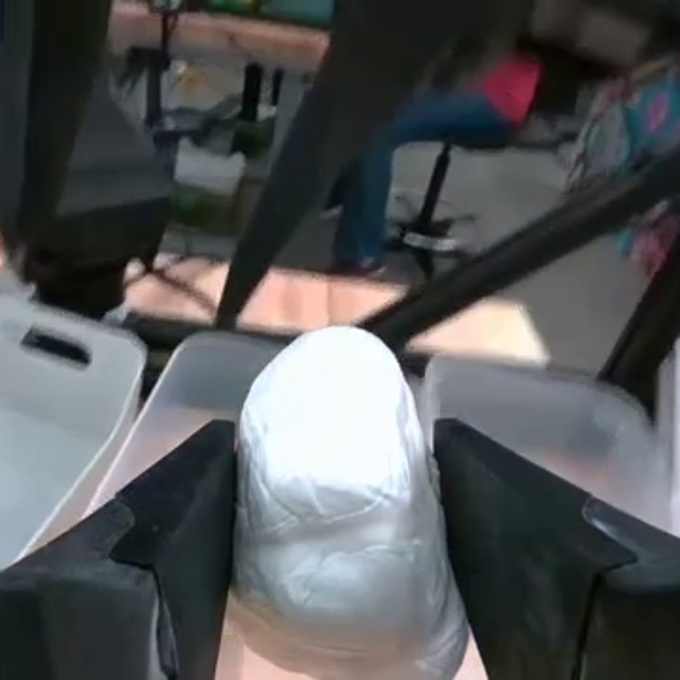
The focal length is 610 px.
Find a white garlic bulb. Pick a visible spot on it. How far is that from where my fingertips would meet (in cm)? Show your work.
Where the fingertips would meet: pixel (336, 453), depth ≈ 11.0 cm
White garlic bulb: pixel (335, 486), depth ≈ 8.7 cm
Forward = object depth - fingertip depth = 8.7 - 11.0 = -2.3 cm
Right of the fingertips ≈ -0.2 cm
Down from the fingertips ≈ 0.1 cm
Distance = √(forward² + right² + down²) = √((-2.3)² + (-0.2)² + 0.1²) = 2.3 cm
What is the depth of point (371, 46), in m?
0.109
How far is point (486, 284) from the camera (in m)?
0.345
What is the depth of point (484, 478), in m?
0.084
